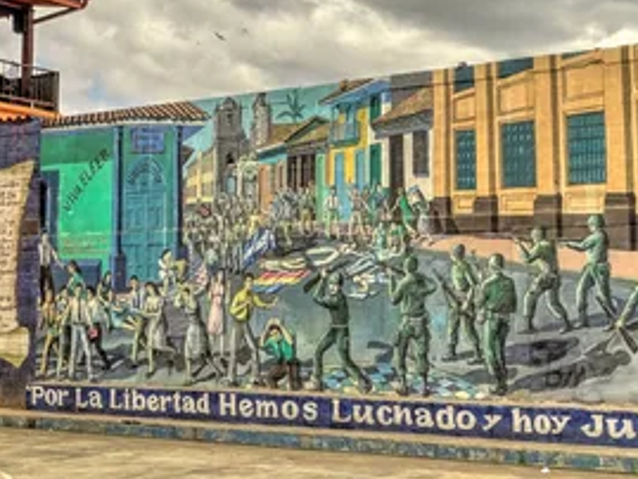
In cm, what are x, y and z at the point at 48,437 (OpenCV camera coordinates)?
(-433, 317, 1737)

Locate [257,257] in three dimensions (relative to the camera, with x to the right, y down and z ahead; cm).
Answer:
(-100, 28, 1748)

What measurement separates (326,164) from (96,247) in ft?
16.1

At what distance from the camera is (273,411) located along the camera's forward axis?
668 inches

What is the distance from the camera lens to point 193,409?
17.9 m

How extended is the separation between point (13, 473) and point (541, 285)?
23.7 feet

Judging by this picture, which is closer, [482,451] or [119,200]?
[482,451]

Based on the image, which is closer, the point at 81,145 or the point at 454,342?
the point at 454,342

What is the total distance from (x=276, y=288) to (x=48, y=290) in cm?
501

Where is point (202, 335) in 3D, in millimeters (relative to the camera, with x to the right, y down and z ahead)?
(-1924, 1585, 17913)

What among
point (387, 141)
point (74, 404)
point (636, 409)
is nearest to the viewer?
point (636, 409)

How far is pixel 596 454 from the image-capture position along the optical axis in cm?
1347

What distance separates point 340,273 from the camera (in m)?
16.5

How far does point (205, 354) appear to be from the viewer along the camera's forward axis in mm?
17845

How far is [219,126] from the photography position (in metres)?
18.2

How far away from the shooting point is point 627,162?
14.3 meters

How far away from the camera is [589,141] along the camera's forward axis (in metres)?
14.7

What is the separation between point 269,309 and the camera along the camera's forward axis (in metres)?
17.3

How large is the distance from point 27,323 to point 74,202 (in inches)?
98.1

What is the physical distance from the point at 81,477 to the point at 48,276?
7818mm

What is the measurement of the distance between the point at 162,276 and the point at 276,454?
4535mm

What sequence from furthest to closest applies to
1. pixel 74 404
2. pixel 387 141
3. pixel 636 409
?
pixel 74 404
pixel 387 141
pixel 636 409

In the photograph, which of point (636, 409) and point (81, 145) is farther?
point (81, 145)
